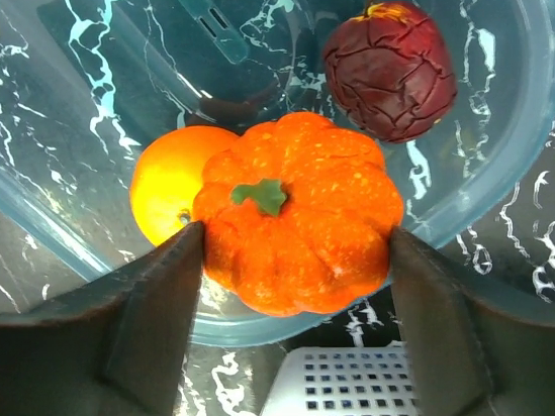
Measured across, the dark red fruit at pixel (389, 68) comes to 5 centimeters.
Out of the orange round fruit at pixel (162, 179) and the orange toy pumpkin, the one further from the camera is the orange round fruit.
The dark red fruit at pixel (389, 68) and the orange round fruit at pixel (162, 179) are 12 centimeters apart.
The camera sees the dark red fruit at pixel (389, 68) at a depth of 17 centimeters.
